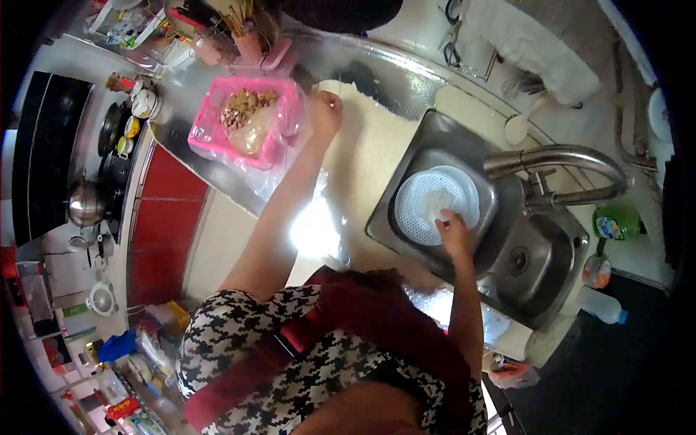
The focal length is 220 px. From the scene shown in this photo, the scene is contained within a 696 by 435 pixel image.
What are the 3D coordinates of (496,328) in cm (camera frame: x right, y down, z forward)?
(44.4, 32.9, 45.4)

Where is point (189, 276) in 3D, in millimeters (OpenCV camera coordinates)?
(-1275, 538, 1517)

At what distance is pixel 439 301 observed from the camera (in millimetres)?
498

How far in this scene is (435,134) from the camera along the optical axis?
542 millimetres

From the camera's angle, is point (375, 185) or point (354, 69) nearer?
point (375, 185)

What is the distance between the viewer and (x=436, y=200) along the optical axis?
2.021ft

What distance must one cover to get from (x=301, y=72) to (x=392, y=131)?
43.7cm

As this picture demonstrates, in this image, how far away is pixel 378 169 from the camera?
1.746 feet

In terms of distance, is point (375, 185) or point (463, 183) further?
point (463, 183)

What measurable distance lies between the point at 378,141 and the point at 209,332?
0.51m

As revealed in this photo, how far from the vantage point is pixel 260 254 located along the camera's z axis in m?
0.32

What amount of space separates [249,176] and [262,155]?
0.12 m

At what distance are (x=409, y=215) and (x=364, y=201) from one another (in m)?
0.21

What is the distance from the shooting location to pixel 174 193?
123.8 centimetres

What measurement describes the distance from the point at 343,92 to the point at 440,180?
393 millimetres

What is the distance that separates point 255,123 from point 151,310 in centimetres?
160.7

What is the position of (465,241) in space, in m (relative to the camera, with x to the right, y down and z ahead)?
(0.286, 0.066, 0.453)

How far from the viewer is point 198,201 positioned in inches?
55.67

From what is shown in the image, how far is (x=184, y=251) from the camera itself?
1.41 metres

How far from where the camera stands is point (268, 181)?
0.52 m
